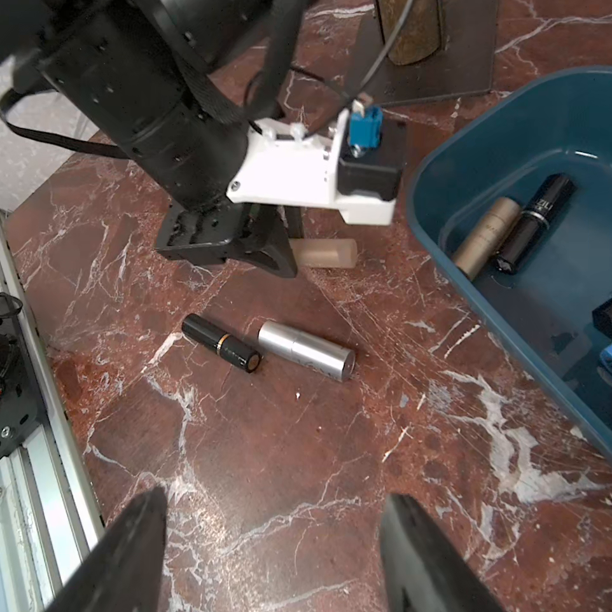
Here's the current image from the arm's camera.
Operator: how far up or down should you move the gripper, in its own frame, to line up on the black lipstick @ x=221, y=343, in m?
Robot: Down 0.124 metres.
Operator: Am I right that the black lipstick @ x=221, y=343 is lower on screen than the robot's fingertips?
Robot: No.
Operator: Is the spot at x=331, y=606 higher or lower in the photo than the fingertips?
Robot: Lower.
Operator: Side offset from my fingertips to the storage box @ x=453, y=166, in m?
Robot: Right 0.131 metres.
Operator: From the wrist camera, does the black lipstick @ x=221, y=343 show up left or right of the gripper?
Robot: Left.
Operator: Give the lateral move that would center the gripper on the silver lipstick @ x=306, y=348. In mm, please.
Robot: Right 26 millimetres.
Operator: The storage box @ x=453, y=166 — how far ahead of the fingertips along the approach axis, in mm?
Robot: About 248 millimetres.
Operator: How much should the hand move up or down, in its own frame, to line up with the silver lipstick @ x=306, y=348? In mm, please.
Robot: Down 107 millimetres.
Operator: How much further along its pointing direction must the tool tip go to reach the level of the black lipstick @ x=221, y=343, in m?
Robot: About 0.229 metres.
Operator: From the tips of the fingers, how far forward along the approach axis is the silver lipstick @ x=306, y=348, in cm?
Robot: About 20.0 centimetres.
